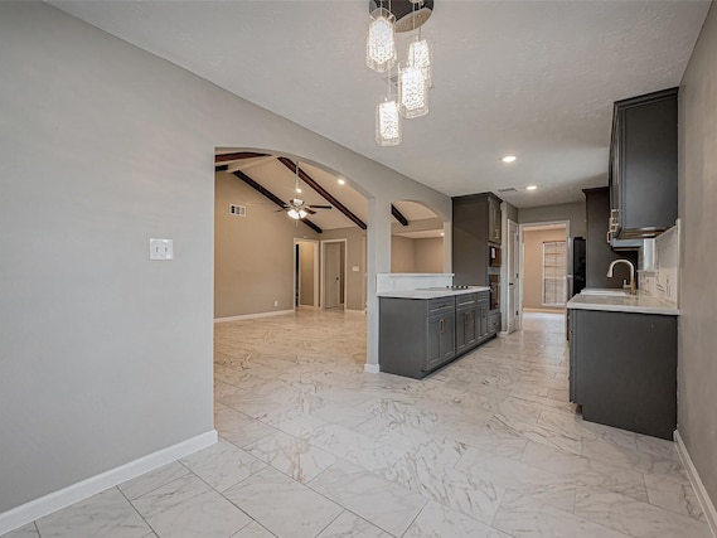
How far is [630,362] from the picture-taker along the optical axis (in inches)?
89.2

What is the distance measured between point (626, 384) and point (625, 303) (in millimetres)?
663

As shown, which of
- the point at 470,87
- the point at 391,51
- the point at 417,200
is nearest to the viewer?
the point at 391,51

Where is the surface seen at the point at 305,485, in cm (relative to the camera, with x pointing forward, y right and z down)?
(179, -28, 116)

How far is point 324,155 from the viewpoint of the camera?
10.5ft

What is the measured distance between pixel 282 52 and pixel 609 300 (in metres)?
3.18

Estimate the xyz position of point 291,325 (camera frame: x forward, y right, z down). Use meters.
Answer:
(7.21, -1.41, 1.22)

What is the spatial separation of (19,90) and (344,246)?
903cm

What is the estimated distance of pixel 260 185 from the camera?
8493 millimetres

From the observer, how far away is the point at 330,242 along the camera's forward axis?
10.3 metres

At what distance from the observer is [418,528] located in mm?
1455

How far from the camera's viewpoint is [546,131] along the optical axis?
2.96 metres

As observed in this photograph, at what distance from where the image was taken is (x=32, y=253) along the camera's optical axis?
1615 millimetres

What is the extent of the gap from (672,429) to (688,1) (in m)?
2.46

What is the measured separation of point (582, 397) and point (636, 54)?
2323 mm

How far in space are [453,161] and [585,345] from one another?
2386mm

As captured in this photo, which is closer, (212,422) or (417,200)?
(212,422)

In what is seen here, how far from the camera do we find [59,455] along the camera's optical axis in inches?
66.8

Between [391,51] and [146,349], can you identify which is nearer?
[391,51]

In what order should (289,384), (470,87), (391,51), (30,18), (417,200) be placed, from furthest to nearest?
(417,200)
(289,384)
(470,87)
(30,18)
(391,51)

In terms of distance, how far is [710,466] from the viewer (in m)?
1.46

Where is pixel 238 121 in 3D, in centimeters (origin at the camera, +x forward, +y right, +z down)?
(246, -86, -108)
